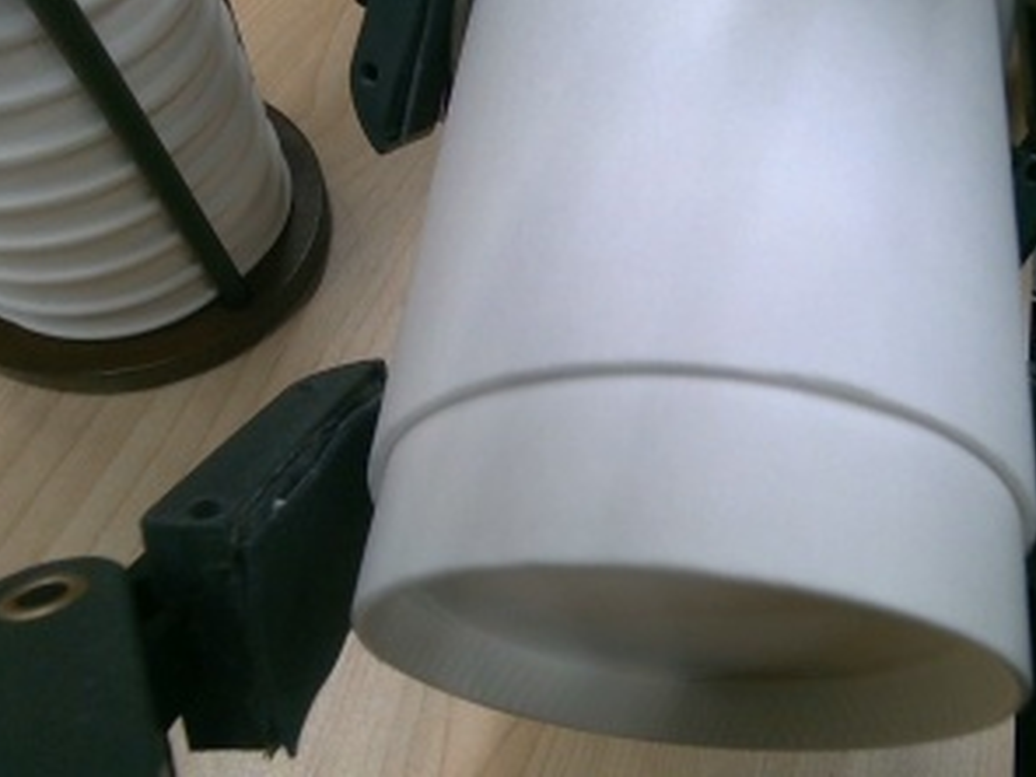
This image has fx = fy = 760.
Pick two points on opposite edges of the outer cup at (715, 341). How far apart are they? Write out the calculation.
Real span ≈ 5.9 cm
Endpoints: (400, 341), (1023, 341)
Apparent span = 1023 − 400 = 623 px
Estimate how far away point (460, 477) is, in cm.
6.5
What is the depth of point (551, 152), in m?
0.072
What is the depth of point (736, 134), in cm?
6.7
